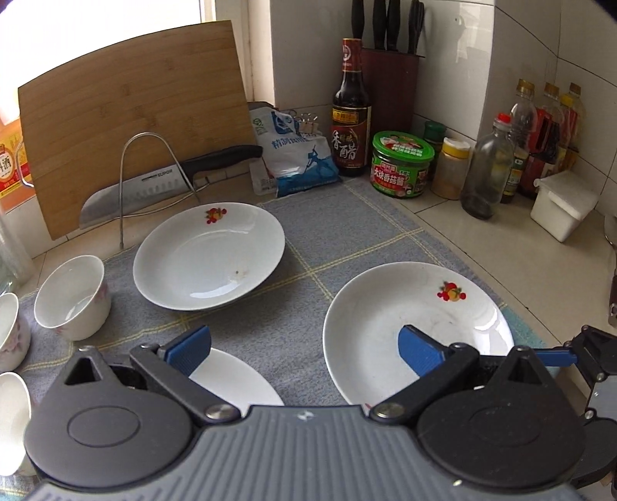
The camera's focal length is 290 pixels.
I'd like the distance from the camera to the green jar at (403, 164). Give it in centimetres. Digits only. 40.0
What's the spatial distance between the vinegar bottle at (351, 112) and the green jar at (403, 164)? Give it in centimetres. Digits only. 11.8
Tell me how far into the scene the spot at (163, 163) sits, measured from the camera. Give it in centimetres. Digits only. 35.8
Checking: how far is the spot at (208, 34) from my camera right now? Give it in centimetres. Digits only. 31.9
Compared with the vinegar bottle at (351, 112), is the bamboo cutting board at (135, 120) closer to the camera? yep
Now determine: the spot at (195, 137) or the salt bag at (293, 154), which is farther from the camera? salt bag at (293, 154)
